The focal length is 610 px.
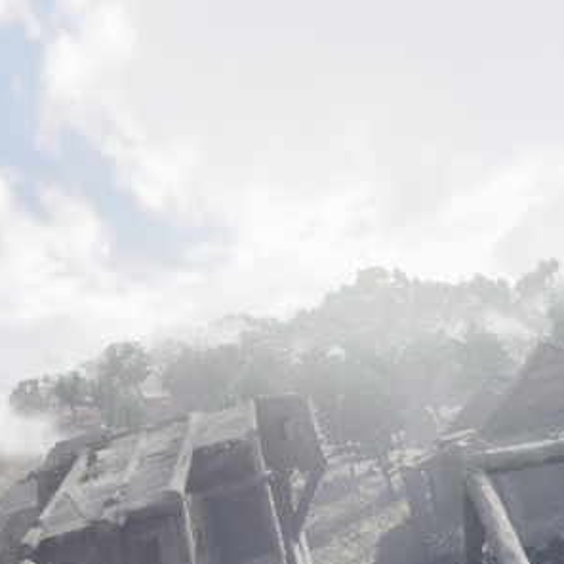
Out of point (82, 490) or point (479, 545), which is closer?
point (479, 545)

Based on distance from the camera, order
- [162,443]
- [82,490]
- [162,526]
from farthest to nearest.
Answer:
1. [162,443]
2. [82,490]
3. [162,526]

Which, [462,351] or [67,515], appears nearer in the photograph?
[67,515]

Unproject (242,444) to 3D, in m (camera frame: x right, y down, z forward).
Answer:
(-1.33, 6.05, 23.68)

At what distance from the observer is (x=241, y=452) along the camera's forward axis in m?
23.9

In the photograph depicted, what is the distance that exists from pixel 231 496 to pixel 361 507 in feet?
64.0

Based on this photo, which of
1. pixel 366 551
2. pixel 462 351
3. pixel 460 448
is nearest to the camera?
pixel 460 448

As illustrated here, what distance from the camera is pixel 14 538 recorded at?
3707cm

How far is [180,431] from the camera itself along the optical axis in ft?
84.9

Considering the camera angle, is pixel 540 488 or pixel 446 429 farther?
pixel 446 429

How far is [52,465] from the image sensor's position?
88.9 ft

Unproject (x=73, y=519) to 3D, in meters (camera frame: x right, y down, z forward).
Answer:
(-6.75, 7.76, 21.56)

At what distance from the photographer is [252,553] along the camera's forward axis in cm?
2501

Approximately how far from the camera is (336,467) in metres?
63.5

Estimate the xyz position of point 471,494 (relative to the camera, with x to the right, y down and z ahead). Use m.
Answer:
(3.62, 3.98, 11.61)

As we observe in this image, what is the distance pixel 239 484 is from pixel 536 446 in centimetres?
1406

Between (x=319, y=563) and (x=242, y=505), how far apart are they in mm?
10739

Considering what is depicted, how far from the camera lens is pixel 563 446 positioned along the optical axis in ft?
38.5

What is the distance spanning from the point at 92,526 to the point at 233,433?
5676mm

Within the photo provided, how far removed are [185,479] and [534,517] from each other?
13.1 meters

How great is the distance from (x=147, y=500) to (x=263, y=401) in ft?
22.5

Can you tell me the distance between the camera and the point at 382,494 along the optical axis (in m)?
44.2

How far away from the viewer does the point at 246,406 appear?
26.0m
